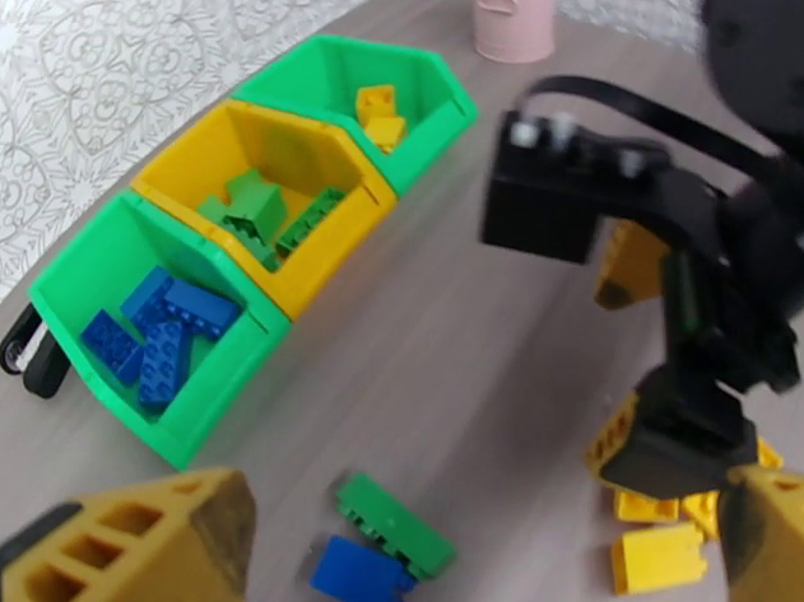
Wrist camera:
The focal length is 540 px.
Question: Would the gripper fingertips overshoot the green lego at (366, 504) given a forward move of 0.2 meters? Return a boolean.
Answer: true

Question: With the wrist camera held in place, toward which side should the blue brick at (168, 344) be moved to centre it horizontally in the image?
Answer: right

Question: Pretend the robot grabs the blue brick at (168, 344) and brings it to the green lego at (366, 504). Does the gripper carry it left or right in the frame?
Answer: right

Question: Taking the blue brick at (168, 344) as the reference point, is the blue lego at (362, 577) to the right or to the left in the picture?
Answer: right

